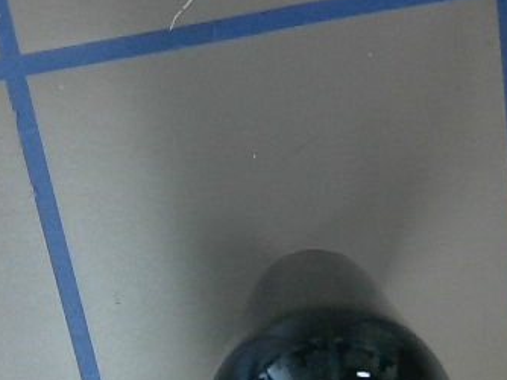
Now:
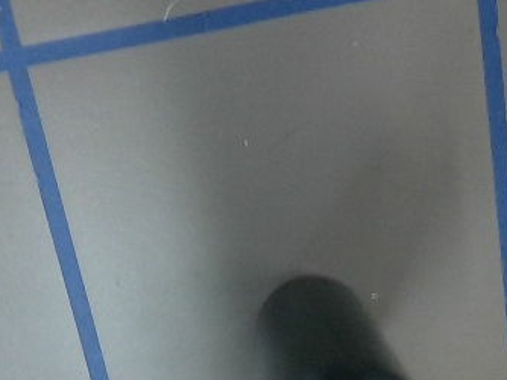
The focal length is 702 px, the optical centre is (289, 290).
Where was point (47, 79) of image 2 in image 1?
[47, 89]
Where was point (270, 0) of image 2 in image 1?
[282, 9]
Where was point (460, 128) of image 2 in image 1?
[477, 144]
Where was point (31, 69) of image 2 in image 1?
[30, 78]
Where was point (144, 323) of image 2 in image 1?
[145, 343]
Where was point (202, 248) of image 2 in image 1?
[206, 266]
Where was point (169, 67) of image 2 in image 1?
[174, 77]
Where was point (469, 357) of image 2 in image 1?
out of view
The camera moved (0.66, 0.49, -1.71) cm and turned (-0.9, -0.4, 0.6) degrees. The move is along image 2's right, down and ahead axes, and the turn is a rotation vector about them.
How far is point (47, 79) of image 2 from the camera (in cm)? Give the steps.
Match in image 1: (47, 89)
Lens distortion: small
Corrected for the turn = (47, 89) rotated by (0.9, 0.4, -0.6) degrees = (49, 80)
Parallax in x = 49 - 47 = 2 px, too small to triangulate
Estimated depth: about 35.6 cm
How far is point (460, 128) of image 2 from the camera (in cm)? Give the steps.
Match in image 1: (477, 144)
Lens distortion: small
Corrected for the turn = (477, 144) rotated by (0.9, 0.4, -0.6) degrees = (481, 130)
Parallax in x = 481 - 460 = 21 px
Pixels from centre = 481 - 289 = 192 px
Depth = (focal length * move right - pixels from centre * move ahead) / parallax = (702 * 0.66 - 192 * (-1.71)) / 21 = (463.32 - (-328.32)) / 21 = 791.64 / 21 = 37.7 cm
